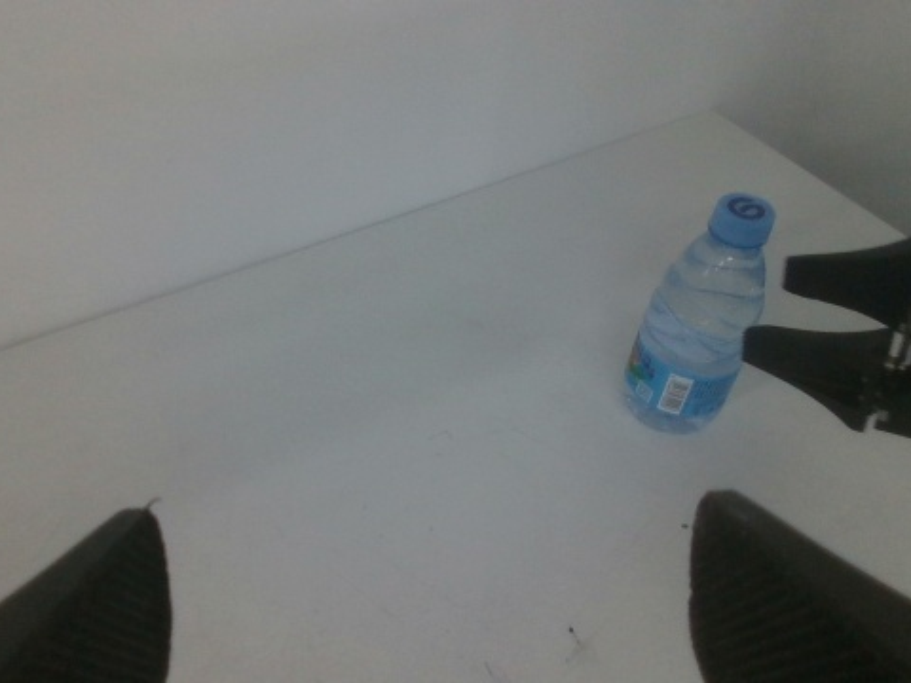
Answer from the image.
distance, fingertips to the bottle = 15.8in
